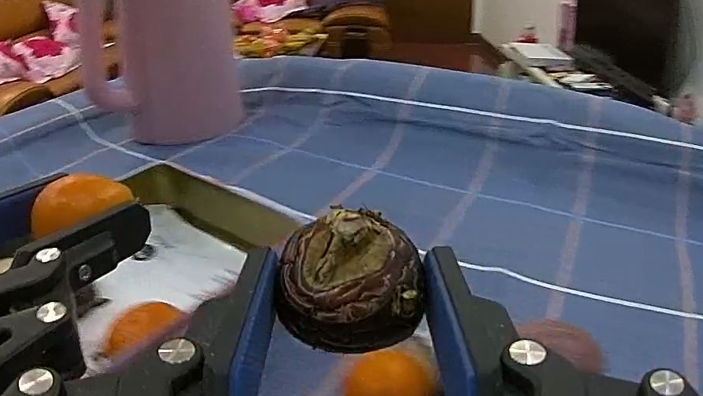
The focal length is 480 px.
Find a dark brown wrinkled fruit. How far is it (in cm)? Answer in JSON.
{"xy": [351, 276], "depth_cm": 10.6}
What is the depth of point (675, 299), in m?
0.240
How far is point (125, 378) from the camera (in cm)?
6.6
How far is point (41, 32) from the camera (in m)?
2.703
